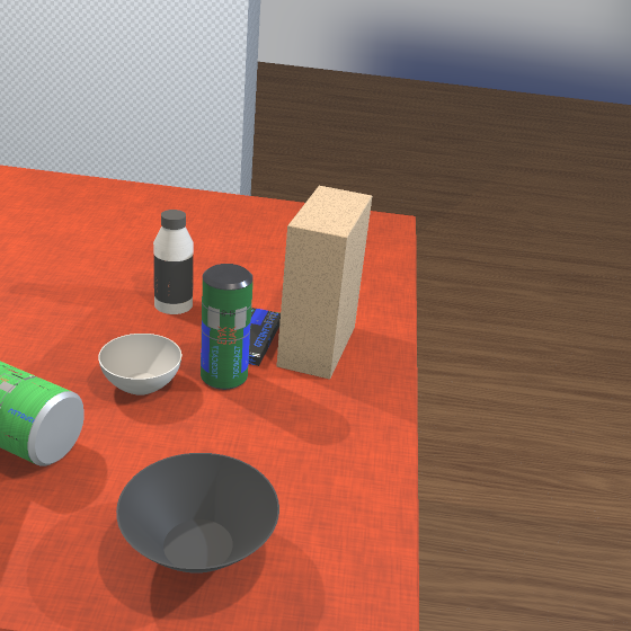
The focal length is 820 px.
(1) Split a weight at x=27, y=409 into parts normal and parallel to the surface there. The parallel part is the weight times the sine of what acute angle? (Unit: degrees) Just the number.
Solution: 34
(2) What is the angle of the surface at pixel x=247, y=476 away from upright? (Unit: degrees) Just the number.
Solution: 35
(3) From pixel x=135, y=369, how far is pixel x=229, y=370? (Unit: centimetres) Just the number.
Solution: 11
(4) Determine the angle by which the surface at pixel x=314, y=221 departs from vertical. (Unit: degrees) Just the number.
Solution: 90
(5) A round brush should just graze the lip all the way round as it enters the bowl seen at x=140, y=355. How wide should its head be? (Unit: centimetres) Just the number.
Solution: 9
